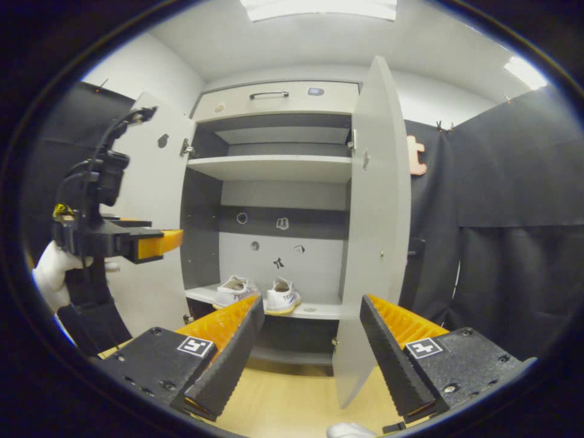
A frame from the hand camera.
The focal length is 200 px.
range offset the spot at pixel (x=207, y=186) behind the spot at pixel (x=235, y=324) - 52.3 cm
depth difference (the spot at pixel (x=337, y=231) farther than the spot at pixel (x=190, y=133)) - 17.9 cm
viewer distance to the spot at pixel (x=170, y=274) - 41.8 cm
